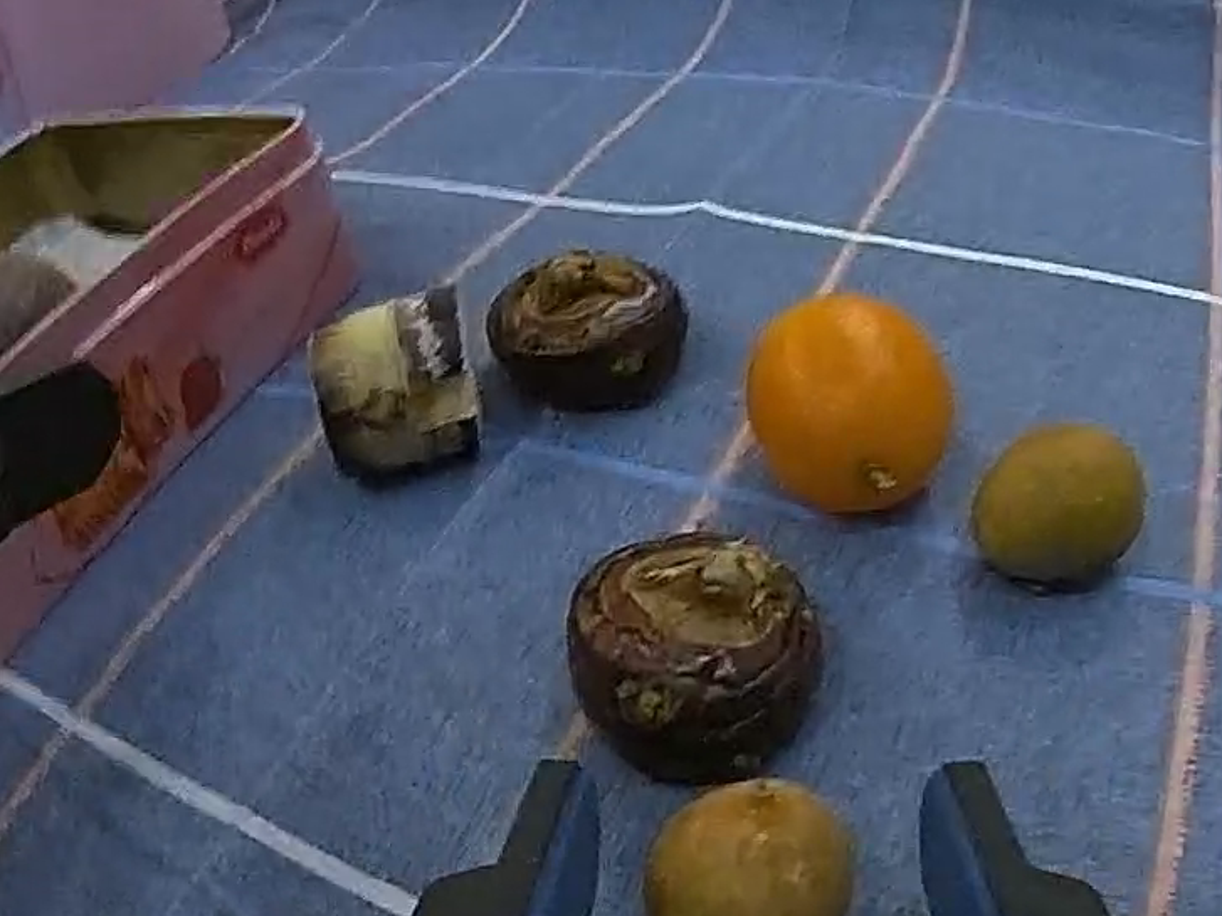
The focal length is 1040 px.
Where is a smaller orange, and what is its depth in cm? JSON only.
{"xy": [846, 377], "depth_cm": 16.8}
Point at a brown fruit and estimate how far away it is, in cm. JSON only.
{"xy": [753, 863], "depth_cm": 11.5}
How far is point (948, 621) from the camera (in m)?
0.165
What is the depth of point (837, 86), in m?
0.312
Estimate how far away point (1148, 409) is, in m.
0.196
